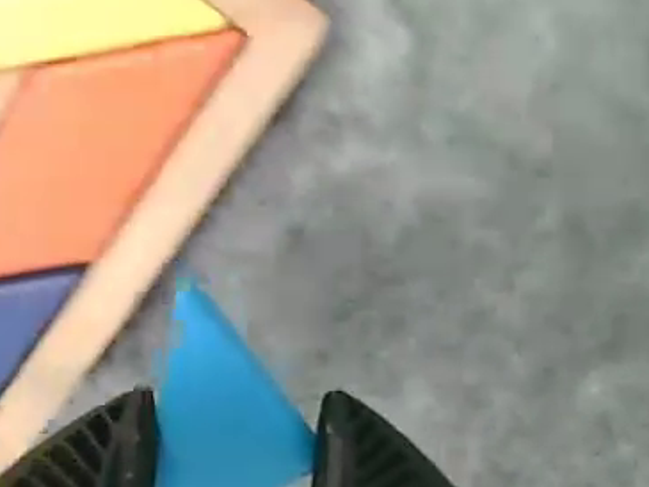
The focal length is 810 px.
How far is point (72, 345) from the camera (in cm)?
15.6
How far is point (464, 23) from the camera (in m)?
0.14
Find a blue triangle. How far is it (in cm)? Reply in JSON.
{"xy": [237, 441], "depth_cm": 12.2}
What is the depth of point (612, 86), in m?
0.14
